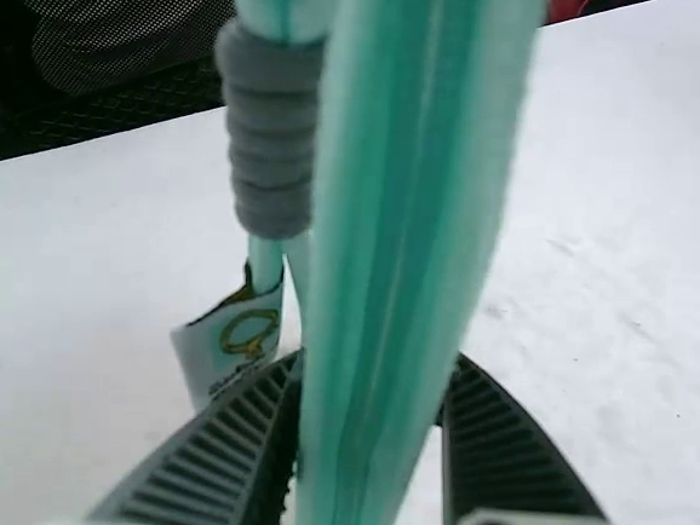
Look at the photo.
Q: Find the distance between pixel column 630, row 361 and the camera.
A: 254 mm.
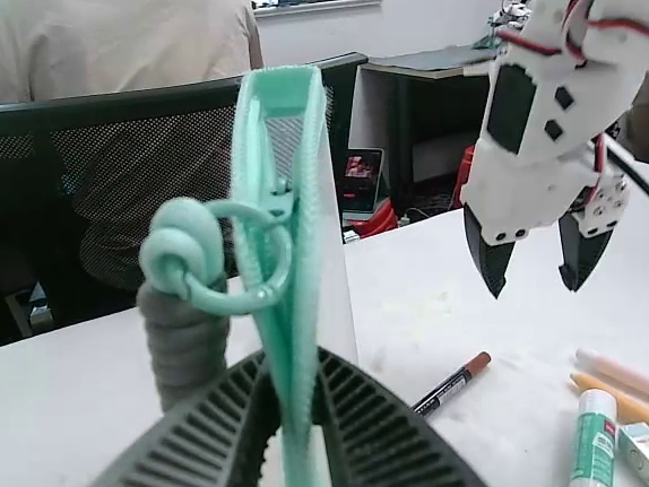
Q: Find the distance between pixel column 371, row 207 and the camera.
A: 1458 mm.
